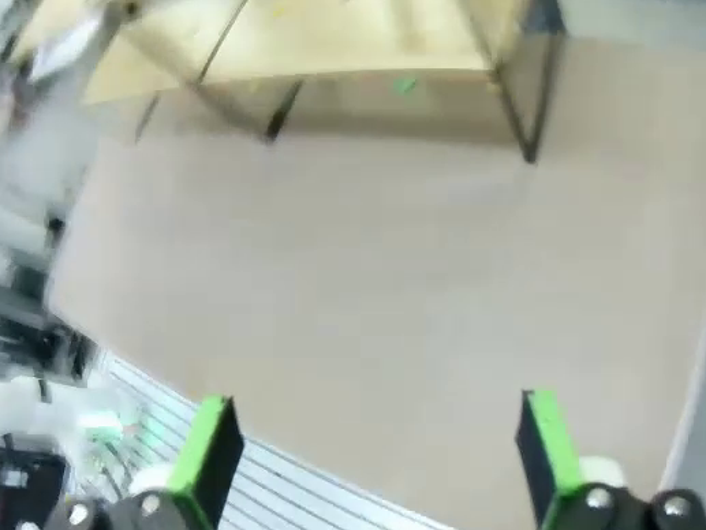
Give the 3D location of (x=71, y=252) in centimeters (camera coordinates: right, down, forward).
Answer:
(-63.2, -3.3, 98.1)

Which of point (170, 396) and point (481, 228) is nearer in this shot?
point (481, 228)

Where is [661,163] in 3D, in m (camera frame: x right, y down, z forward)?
(0.326, -0.110, 0.442)

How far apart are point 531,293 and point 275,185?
0.401 meters

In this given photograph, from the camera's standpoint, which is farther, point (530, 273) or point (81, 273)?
point (81, 273)

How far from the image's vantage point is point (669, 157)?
0.438 metres

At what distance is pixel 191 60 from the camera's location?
2.119 ft

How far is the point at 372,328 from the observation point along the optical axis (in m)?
0.553

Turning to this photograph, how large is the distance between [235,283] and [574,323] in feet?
1.486

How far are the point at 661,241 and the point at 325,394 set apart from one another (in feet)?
1.324

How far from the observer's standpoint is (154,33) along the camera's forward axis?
0.756m

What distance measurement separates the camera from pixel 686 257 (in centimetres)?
40.3

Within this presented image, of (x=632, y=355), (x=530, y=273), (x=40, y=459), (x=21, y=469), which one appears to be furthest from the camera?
(x=40, y=459)

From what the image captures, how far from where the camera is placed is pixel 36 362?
2082 mm

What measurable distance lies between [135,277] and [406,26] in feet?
2.055

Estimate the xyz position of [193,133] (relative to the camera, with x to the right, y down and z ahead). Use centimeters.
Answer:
(-29.7, -24.6, 86.1)

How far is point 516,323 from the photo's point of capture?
1.551ft

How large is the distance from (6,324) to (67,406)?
5.306 feet

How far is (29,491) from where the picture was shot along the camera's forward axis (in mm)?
1766

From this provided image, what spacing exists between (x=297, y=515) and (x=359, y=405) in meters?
0.280

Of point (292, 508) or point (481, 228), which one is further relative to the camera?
point (292, 508)

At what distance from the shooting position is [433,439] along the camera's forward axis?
18.73 inches

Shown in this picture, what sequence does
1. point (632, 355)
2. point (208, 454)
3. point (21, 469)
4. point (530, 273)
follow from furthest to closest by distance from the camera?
point (21, 469)
point (530, 273)
point (632, 355)
point (208, 454)
